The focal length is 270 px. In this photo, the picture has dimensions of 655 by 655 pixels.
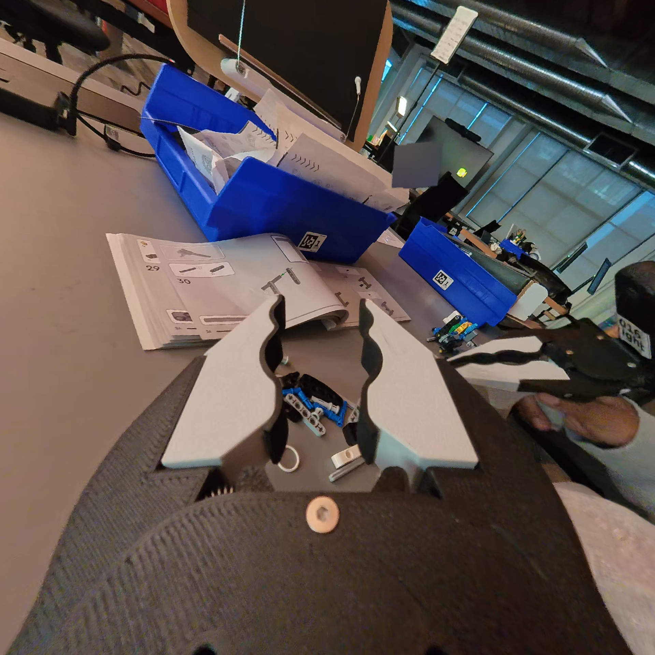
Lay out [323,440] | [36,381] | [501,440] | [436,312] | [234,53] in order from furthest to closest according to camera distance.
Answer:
1. [436,312]
2. [234,53]
3. [323,440]
4. [36,381]
5. [501,440]

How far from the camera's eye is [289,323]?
247 mm

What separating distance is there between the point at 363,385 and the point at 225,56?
42.3 cm

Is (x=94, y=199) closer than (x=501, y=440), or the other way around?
(x=501, y=440)

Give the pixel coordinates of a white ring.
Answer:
(289, 459)

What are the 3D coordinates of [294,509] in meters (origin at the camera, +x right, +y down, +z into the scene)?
(-0.006, 0.034, 0.051)

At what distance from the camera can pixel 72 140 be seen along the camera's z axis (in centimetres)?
29.2

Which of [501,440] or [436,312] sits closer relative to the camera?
[501,440]

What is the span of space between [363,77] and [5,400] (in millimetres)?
609

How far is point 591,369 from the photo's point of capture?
0.811 feet

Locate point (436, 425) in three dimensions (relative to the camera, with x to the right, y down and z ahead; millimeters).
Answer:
(28, 25, 71)

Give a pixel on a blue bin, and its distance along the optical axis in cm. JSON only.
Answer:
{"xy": [269, 198], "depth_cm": 27.6}

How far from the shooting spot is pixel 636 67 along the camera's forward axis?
3.097 metres

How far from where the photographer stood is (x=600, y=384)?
23.8 cm

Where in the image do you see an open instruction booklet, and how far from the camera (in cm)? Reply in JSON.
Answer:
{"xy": [227, 287], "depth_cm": 25.1}

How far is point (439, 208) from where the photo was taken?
255.9 cm

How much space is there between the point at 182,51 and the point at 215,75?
1559mm

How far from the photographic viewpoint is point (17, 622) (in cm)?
9.0

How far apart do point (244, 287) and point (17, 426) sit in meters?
0.170

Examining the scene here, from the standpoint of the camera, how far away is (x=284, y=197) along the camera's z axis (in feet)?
0.937
